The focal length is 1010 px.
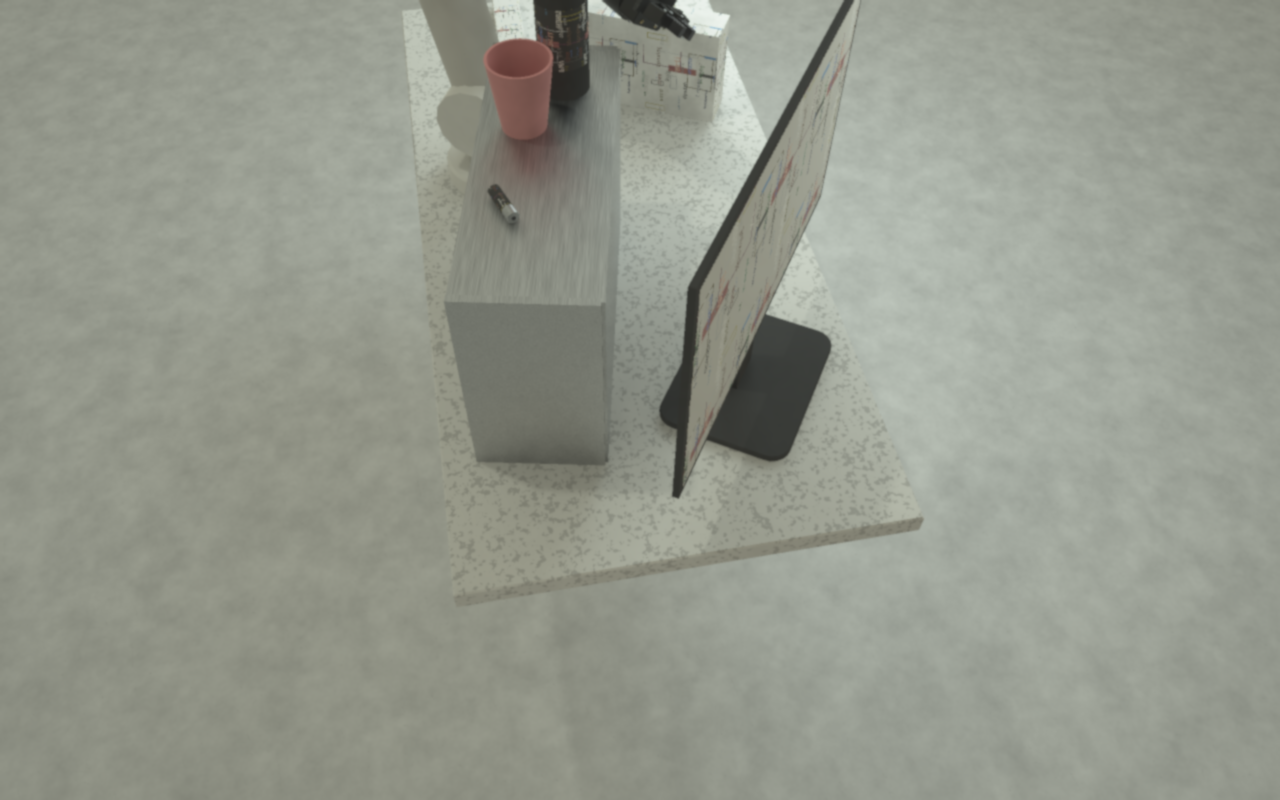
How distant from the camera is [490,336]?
102.9 cm

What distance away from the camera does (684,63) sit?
153.9 cm

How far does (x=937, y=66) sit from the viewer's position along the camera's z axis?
275.8 cm

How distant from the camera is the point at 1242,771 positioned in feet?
5.316

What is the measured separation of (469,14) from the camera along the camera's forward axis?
51.02 inches

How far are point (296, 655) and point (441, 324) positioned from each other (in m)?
0.723

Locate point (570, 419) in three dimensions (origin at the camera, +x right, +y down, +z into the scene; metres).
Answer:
(-0.078, 0.022, 1.139)

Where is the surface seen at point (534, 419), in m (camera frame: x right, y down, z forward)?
(-0.119, 0.022, 1.141)

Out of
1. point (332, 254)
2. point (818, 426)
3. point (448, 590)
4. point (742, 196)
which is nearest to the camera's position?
point (742, 196)

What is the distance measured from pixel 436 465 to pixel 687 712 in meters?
0.673

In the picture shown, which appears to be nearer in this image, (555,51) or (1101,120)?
(555,51)

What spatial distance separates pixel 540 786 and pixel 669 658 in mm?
296

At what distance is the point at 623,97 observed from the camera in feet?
5.322

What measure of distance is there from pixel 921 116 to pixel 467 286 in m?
1.958

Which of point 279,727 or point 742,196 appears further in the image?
point 279,727

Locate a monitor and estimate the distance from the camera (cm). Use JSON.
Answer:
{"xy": [752, 283], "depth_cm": 106.0}

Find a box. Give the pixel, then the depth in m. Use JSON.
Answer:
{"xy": [667, 61], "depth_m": 1.545}

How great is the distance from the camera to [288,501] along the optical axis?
1.898 meters

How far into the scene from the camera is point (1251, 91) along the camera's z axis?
2.711m
